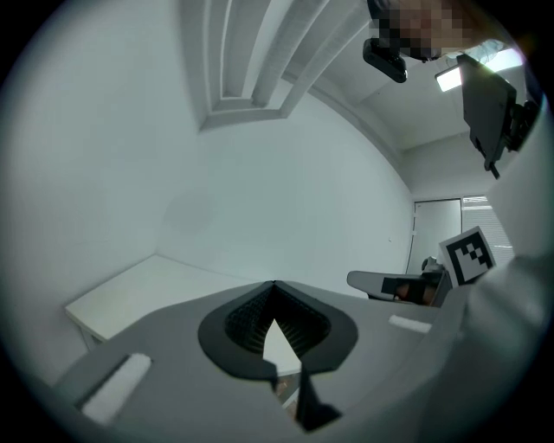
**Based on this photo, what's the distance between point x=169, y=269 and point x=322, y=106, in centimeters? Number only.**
178.7

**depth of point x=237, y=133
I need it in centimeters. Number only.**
76.2

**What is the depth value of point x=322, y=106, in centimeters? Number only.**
102.3

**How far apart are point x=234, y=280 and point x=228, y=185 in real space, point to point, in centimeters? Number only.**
57.1

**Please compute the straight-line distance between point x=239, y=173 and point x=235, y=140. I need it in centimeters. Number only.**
23.6

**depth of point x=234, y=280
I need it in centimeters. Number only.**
70.7

